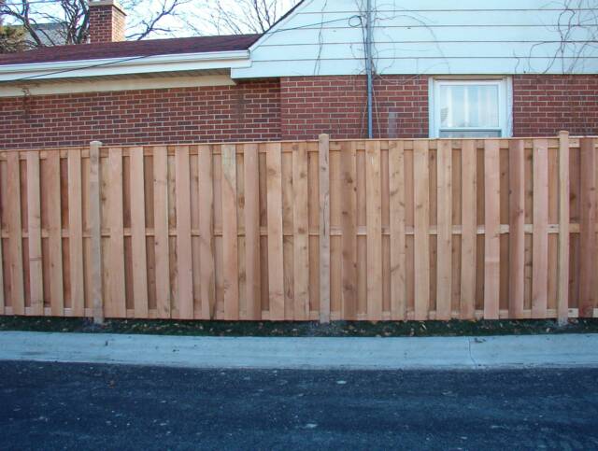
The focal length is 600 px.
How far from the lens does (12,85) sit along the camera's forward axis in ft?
32.0

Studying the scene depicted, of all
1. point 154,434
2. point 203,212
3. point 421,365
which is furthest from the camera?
point 203,212

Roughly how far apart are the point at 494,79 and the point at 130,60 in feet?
17.6

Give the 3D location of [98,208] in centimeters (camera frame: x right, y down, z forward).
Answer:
(-240, -20, 722)

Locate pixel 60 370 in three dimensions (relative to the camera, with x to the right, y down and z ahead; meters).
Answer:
(-2.41, 1.46, 6.09)

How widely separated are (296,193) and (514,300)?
279cm

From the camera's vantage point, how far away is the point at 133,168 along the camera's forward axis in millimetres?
7207

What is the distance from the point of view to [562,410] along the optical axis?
4746 millimetres

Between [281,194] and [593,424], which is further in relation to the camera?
[281,194]

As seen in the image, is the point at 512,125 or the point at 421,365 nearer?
the point at 421,365

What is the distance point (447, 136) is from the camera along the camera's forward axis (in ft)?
28.8

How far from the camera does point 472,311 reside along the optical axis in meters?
6.95

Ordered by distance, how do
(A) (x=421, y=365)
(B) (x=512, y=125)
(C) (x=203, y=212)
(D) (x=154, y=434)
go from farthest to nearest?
(B) (x=512, y=125) > (C) (x=203, y=212) > (A) (x=421, y=365) > (D) (x=154, y=434)

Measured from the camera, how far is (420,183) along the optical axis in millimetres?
6945

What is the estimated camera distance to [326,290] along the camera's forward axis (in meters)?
6.93

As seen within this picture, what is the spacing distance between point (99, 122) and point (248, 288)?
432cm

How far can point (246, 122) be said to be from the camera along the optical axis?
29.9 ft

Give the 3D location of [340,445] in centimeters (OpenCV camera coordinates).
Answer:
(29, 152, 415)

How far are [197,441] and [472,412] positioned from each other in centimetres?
213

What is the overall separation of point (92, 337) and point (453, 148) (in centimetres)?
469

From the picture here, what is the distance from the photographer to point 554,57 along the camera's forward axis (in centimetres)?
858

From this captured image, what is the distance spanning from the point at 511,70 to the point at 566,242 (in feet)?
9.66

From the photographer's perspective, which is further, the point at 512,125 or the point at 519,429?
the point at 512,125
